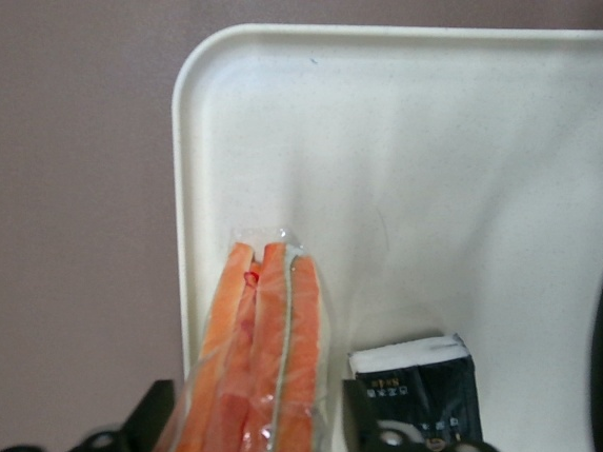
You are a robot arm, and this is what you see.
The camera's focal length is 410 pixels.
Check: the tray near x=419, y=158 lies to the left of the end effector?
nope
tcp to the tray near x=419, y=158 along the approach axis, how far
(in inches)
1.5 in
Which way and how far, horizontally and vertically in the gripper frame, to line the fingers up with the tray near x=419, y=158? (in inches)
right 2.7 in; up 3.6 in
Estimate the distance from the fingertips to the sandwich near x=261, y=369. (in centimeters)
1.8 cm
